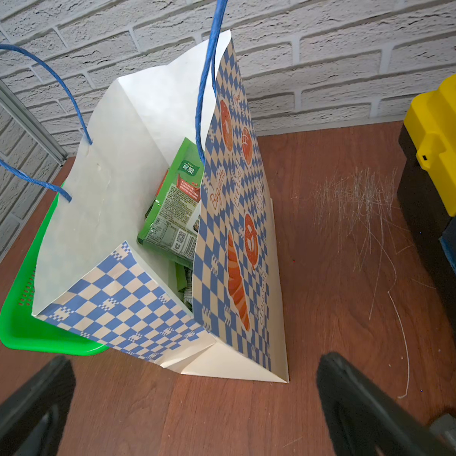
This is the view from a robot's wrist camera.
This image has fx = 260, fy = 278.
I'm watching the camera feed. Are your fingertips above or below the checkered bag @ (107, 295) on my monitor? below
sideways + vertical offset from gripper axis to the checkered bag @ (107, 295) 2.6in left, 1.3in down
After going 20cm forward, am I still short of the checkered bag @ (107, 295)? nope
